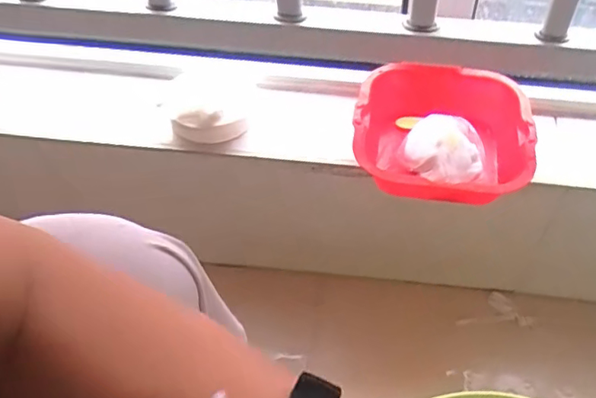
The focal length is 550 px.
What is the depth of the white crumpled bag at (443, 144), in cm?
57.7
